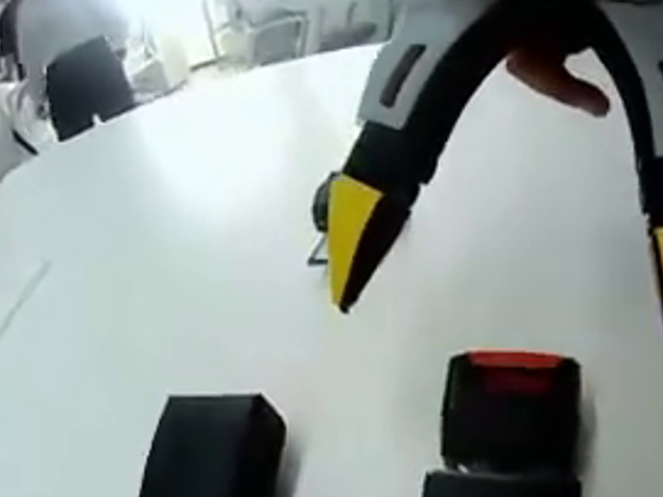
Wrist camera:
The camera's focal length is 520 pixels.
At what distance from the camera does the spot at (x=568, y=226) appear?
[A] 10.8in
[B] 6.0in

A

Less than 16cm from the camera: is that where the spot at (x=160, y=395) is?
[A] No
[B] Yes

A

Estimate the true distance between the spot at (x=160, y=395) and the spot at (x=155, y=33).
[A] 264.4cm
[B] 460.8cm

B

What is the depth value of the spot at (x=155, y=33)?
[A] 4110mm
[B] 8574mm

A

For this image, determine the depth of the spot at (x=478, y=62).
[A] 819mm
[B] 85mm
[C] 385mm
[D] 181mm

D

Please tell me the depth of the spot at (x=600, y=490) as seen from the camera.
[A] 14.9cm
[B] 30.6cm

A

